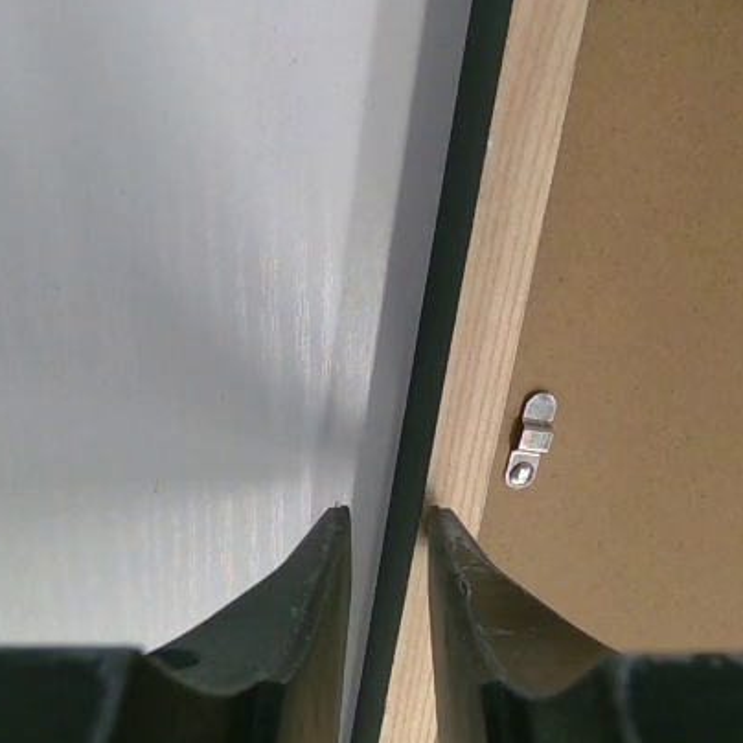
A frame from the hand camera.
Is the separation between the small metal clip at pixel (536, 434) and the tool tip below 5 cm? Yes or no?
yes
